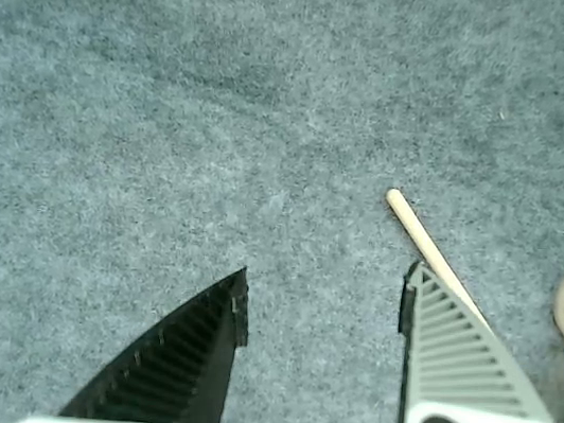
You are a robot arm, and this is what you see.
Operator: What is the distance between the camera and the spot at x=289, y=415?
Robot: 19.2 centimeters
Operator: How far away from the viewer does the spot at x=162, y=5 sit?
Robot: 17.1 centimeters
Operator: In this picture, how far from the camera is the grey mat located at x=148, y=85?
Robot: 17.6 centimeters
Operator: is the camera less than 39 centimeters away from the spot at x=286, y=12
Answer yes or no.
Robot: Yes
Operator: depth of the spot at x=111, y=310
Robot: 19.0 centimeters
Operator: What's the distance from my viewpoint to the spot at x=238, y=409?
Robot: 19.2 centimeters
Operator: Estimate the distance that separates the spot at x=286, y=12 and the grey mat located at x=148, y=85.
Robot: 5.6 centimeters
Operator: camera to the spot at x=260, y=35 distance pls
Robot: 17.2 centimeters
